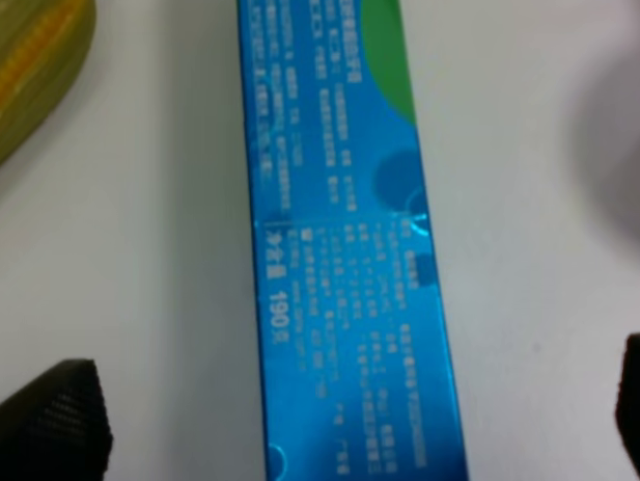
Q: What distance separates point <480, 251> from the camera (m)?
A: ~0.20 metres
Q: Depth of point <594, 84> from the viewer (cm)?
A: ~21 centimetres
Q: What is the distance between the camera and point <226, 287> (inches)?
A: ~7 inches
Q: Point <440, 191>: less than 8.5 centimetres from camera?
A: no
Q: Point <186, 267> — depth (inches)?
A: ~7 inches
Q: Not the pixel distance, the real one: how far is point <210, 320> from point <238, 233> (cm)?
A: ~3 centimetres
